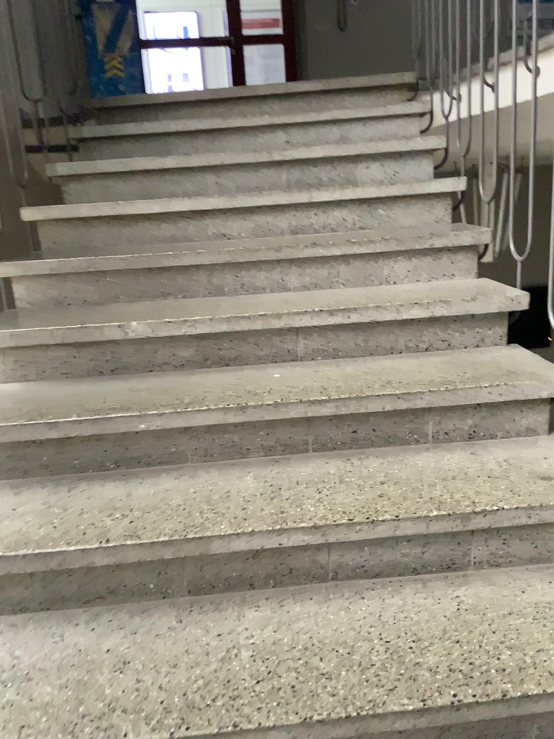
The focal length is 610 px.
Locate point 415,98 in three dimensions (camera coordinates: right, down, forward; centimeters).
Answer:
(61, -115, 268)

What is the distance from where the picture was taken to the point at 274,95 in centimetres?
284

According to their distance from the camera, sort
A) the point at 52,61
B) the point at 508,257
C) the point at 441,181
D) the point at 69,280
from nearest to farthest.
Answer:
the point at 508,257 → the point at 69,280 → the point at 441,181 → the point at 52,61

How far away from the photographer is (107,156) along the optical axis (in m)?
2.67

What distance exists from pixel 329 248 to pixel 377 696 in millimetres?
1382

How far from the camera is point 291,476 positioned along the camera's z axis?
144 cm

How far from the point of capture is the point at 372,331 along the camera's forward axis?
70.1 inches

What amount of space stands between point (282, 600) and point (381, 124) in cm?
203

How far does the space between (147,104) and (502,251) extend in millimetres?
1928

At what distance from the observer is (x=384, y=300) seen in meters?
1.75

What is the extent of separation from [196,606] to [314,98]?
7.56 ft

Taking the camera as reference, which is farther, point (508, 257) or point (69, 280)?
point (69, 280)

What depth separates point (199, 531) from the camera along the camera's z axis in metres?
1.25

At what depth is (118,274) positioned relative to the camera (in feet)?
6.88

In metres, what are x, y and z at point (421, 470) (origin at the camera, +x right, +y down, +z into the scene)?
(0.34, 0.26, 1.43)

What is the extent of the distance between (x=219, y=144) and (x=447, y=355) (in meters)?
1.55

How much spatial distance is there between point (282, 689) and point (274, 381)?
77 cm

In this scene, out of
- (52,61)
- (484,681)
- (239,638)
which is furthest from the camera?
(52,61)

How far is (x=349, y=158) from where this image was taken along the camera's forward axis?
8.23ft

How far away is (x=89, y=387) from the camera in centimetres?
162

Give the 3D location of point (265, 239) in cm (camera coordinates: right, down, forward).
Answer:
(-4, -41, 208)

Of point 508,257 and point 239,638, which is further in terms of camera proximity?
point 508,257

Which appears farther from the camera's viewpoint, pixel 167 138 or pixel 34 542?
pixel 167 138
